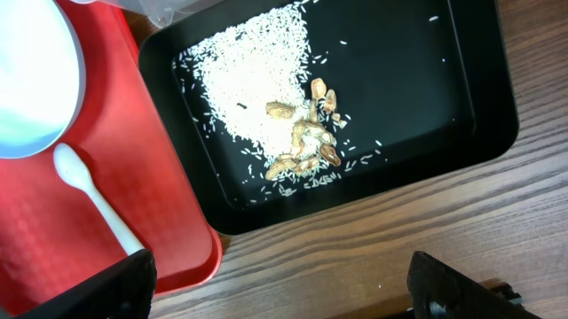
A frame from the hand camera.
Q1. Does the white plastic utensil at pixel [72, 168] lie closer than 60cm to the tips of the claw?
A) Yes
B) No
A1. A

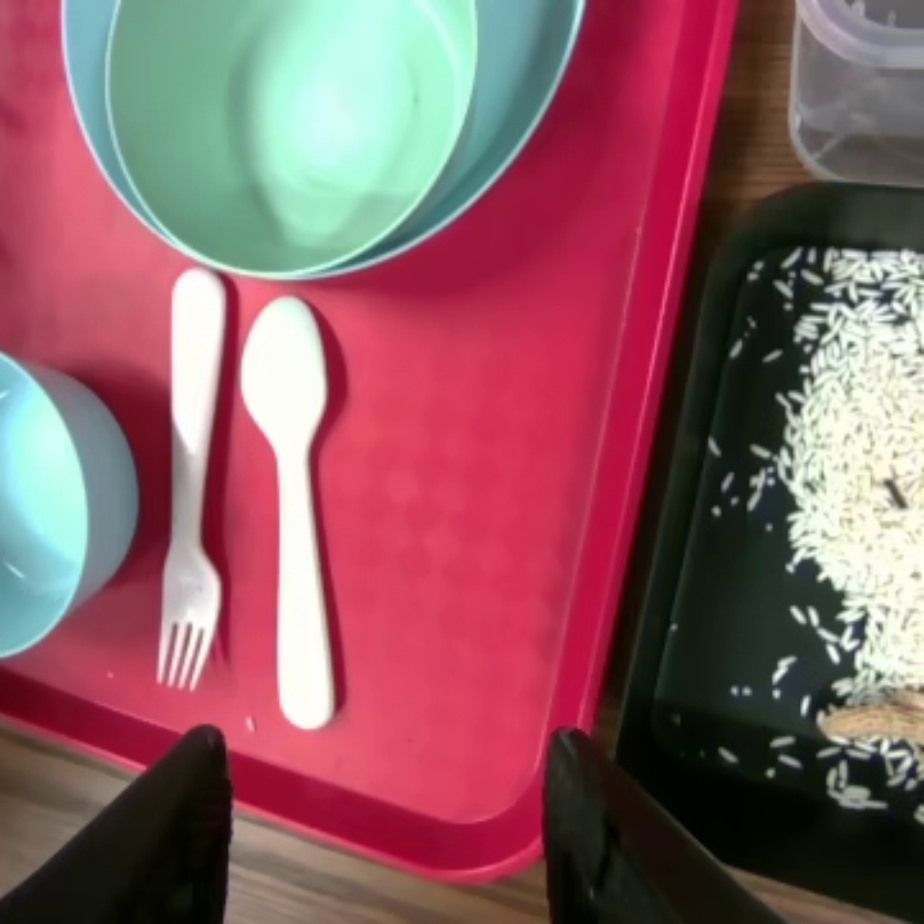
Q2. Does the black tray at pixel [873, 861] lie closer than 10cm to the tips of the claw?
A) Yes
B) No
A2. B

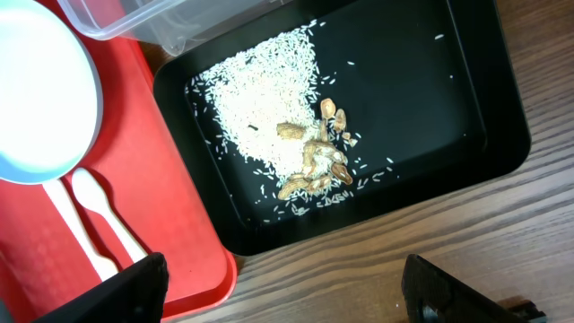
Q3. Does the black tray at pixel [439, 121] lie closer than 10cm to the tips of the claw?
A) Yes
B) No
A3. B

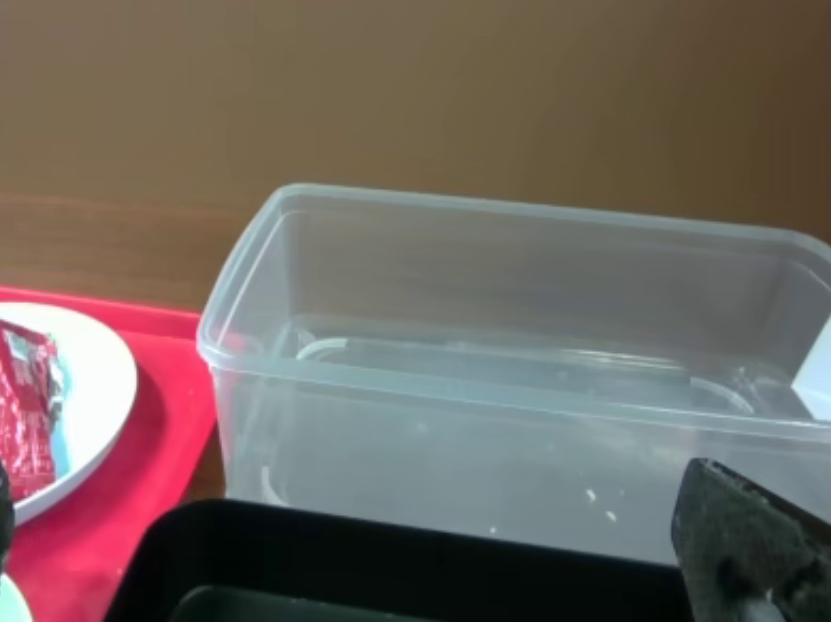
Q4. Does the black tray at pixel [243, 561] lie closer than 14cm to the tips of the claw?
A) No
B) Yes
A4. A

